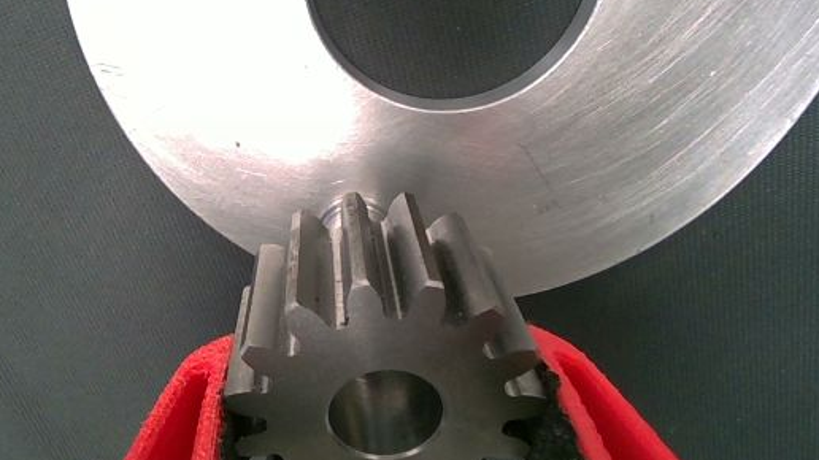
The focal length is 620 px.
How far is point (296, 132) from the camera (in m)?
0.116
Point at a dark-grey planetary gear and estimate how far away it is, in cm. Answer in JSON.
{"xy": [383, 362], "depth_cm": 7.5}
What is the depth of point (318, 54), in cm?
11.0
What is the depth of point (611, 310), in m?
0.135
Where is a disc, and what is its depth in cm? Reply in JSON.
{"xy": [686, 64], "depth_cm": 10.6}
